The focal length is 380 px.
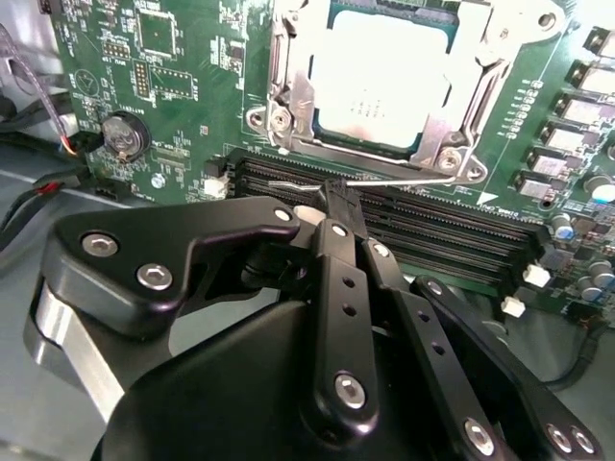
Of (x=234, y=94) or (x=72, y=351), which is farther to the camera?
(x=234, y=94)

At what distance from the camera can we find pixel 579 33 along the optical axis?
0.119 m

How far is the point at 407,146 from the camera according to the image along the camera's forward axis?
0.486 ft

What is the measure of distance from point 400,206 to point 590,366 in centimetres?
11.0

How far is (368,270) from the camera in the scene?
0.115 metres

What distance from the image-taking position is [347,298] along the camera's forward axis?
0.087 meters

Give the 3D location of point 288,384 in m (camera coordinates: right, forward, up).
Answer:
(-0.003, 0.067, -0.028)

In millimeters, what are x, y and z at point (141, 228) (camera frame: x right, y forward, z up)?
(-36, 82, 0)

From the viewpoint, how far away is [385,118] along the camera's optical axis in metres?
0.143

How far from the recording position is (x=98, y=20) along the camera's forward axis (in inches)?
6.19

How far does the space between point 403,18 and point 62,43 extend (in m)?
0.148

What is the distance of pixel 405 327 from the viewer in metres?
0.089

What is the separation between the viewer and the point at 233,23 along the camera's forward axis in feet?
0.472

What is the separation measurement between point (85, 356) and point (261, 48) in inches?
4.89

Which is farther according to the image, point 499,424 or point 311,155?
point 311,155

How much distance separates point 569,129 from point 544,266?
55 millimetres

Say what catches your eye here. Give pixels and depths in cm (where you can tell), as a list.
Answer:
- thin wire locking lever [384,181]
- cpu cover [485,91]: 13.2 cm

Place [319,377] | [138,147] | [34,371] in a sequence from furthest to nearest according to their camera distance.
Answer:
[138,147]
[34,371]
[319,377]
